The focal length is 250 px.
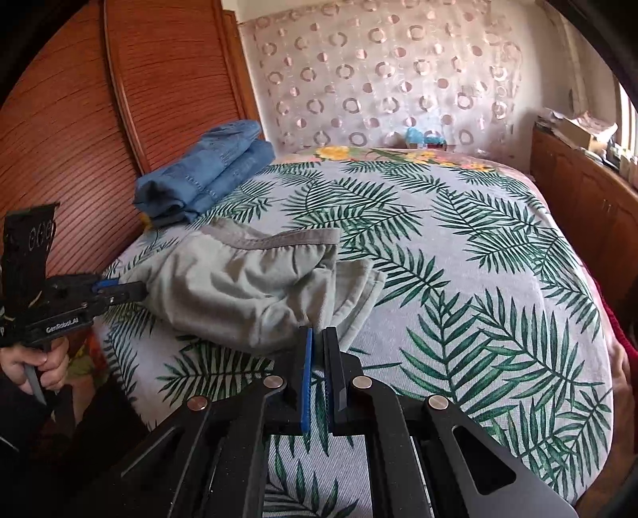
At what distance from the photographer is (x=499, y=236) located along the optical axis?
0.698 feet

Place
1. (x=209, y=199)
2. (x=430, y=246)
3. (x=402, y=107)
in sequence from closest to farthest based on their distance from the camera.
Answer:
1. (x=430, y=246)
2. (x=209, y=199)
3. (x=402, y=107)

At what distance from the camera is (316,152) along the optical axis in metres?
1.343

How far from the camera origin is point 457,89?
124.0 centimetres

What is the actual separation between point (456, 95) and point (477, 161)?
30.72 inches

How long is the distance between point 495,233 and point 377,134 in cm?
193.3

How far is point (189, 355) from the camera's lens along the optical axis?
0.576ft

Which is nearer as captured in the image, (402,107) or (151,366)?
(151,366)

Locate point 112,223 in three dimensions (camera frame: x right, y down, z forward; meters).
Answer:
(-0.727, -0.175, 0.641)

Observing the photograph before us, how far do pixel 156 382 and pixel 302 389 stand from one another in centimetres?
16.0

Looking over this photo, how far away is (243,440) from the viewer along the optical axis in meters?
0.052

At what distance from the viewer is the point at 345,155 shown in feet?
4.178

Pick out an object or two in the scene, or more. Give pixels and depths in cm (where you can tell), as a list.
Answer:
- reddish slatted wooden panel [80, 120]
- bed [459, 279]: 18.4 cm
- sheer curtain [379, 80]: 144.0 cm

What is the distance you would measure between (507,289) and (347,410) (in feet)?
0.588

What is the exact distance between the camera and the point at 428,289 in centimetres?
18.4

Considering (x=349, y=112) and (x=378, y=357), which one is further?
(x=349, y=112)

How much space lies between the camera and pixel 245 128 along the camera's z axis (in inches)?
17.71

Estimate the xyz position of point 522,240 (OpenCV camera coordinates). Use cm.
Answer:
(22.4, -3.6, 20.2)
